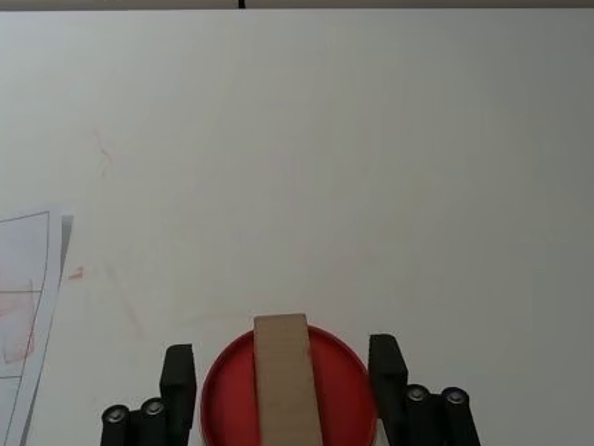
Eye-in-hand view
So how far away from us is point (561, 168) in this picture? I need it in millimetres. 304
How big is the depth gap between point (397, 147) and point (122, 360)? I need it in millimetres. 80
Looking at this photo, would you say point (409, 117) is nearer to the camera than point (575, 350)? nope
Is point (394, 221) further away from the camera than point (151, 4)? nope
